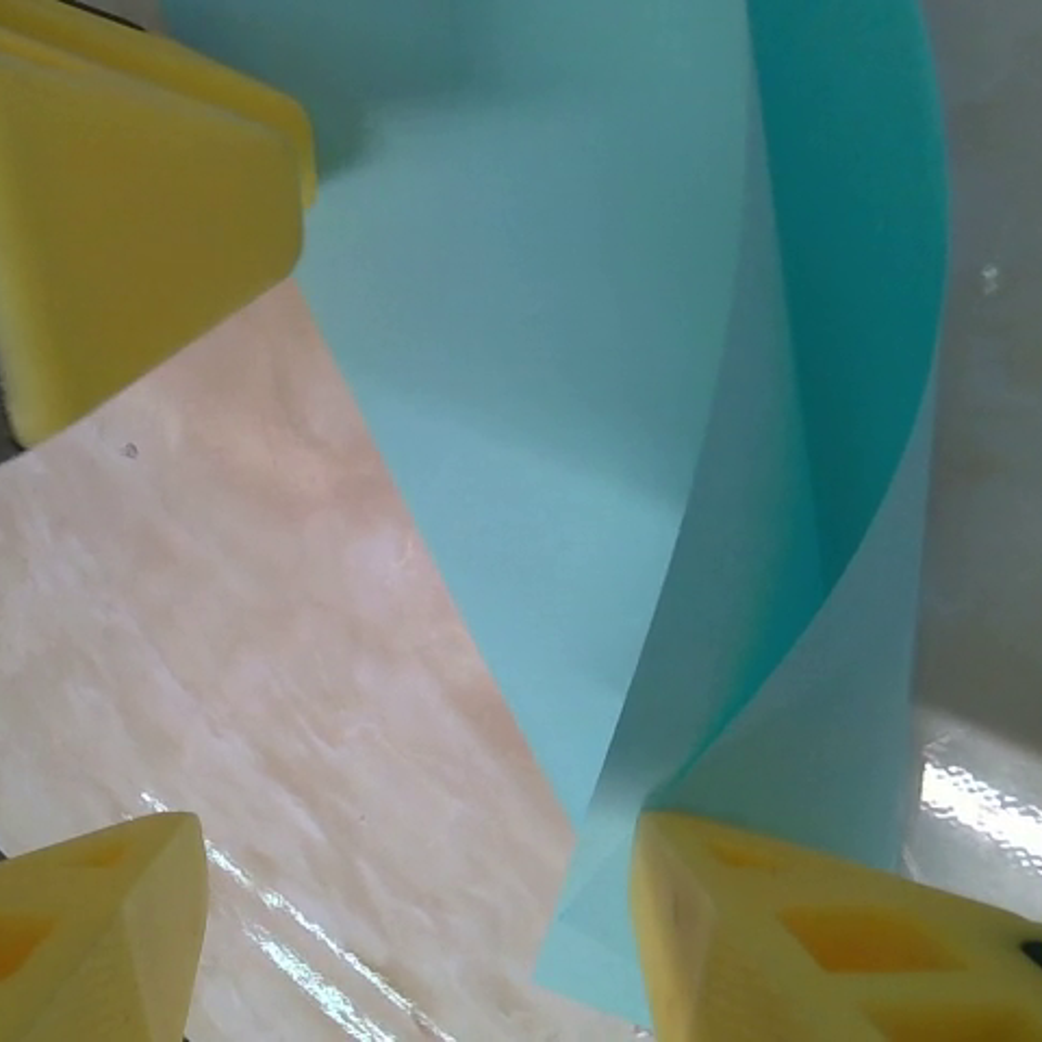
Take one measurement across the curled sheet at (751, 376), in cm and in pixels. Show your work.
Actual size: about 8.0 cm
Edge pixels: (412, 508), (938, 304)
Size in the image = sqrt((938 - 412)^2 + (508 - 304)^2) = 564 px
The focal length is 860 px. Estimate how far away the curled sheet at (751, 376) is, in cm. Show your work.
Depth = focal length * actual size / size in the image = 860 * 8.0 / 564 = 12.2 cm
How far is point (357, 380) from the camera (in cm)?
14.5
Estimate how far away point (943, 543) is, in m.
0.10
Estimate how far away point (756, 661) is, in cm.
10.9
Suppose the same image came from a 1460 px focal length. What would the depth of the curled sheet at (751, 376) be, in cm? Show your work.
Depth = focal length * actual size / size in the image = 1460 * 8.0 / 564 = 20.7 cm
